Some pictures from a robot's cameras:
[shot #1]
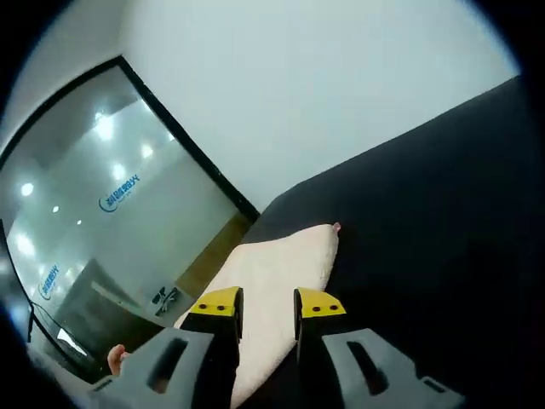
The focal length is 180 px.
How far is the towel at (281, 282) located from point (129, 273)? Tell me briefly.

Between the towel at (281, 282) and point (129, 273), the distance is 74.0 cm.

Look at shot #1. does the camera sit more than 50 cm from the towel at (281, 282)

No.

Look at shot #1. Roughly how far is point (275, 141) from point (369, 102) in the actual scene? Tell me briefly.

Going straight from point (275, 141) to point (369, 102) covers 34.5 cm.

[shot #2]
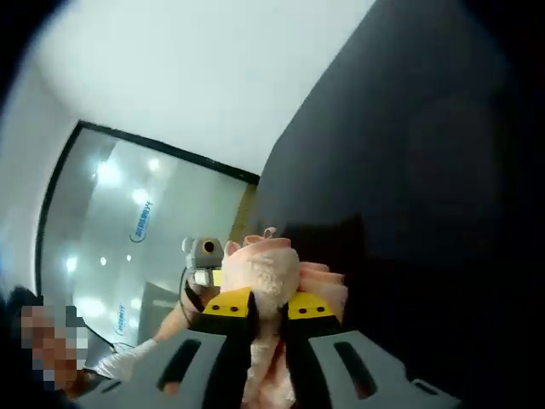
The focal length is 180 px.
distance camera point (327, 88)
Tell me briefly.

Relative to the camera, point (327, 88) sits at a depth of 25.6 cm.

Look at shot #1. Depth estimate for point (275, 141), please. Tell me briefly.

The camera sees point (275, 141) at a depth of 60.5 cm.

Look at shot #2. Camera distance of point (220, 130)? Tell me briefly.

The camera sees point (220, 130) at a depth of 66.9 cm.

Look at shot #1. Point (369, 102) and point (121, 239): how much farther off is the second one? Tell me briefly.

From the camera, point (121, 239) is more distant than point (369, 102) by 22.5 cm.

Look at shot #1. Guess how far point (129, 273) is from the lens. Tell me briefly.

Relative to the camera, point (129, 273) sits at a depth of 56.8 cm.

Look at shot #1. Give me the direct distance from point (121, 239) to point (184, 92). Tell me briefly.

In the real scene, point (121, 239) and point (184, 92) are separated by 72.4 cm, point to point.

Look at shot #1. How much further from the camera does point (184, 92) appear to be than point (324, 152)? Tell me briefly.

Point (184, 92) is farther from the camera than point (324, 152) by 10.7 cm.

